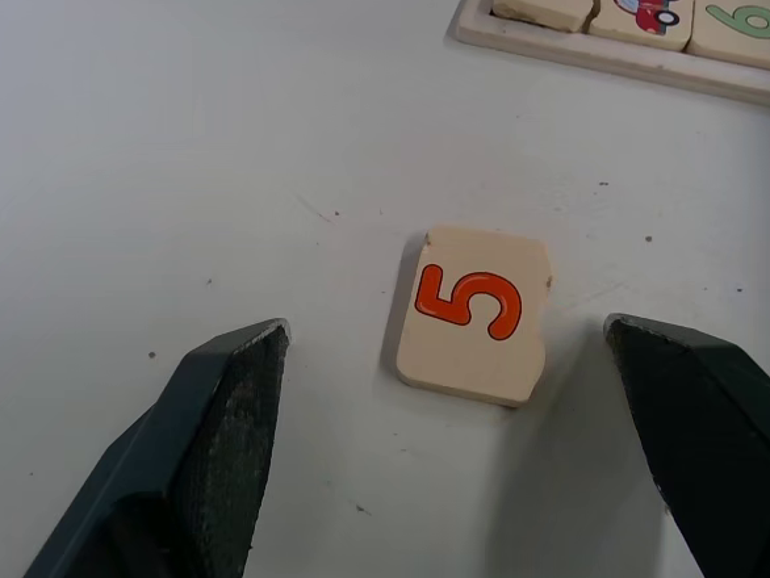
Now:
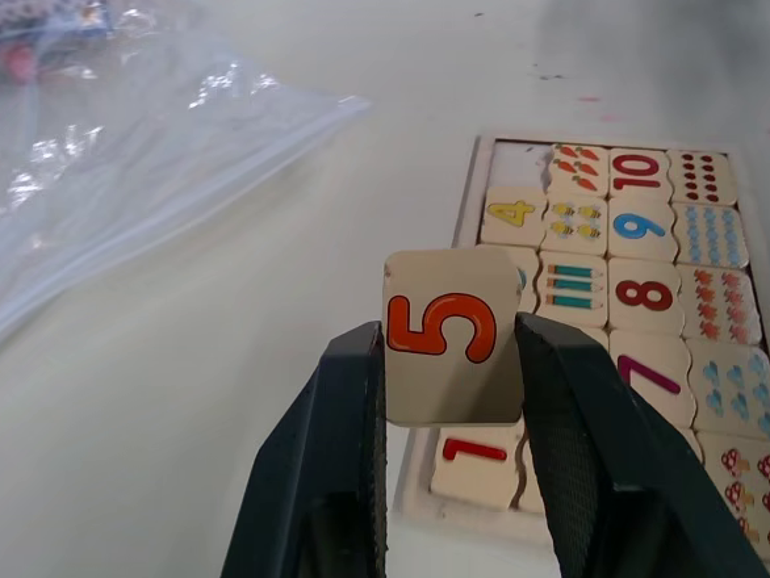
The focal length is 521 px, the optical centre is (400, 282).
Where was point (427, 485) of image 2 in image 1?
[489, 6]
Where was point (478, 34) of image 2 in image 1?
out of view
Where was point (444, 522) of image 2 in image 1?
[504, 38]
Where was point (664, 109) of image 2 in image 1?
out of view
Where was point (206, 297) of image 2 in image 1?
out of view
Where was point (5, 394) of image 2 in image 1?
out of view
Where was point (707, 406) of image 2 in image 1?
out of view
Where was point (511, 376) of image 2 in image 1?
on the gripper
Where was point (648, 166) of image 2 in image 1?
out of view
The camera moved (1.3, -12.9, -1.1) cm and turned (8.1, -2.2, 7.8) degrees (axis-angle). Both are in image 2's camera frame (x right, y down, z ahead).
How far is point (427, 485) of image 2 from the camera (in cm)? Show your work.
In image 1: (489, 6)
Lens distortion: small
Corrected for the turn = (489, 6) rotated by (-8.1, 2.2, -7.8) degrees = (472, 83)
Disparity in y = 83 - 485 = -402 px
Pixels from centre = 83 - 282 = -199 px
Depth = (focal length * move down - pixels from centre * move ahead) / disparity = (521 * (-12.9) - (-199) * (-1.1)) / (-402) = (-6720.9 - 218.9) / (-402) = -6939.8 / (-402) = 17.3 cm
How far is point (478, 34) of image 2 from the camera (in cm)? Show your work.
In image 1: out of view, so can't triangulate
Estimated depth: about 34.7 cm
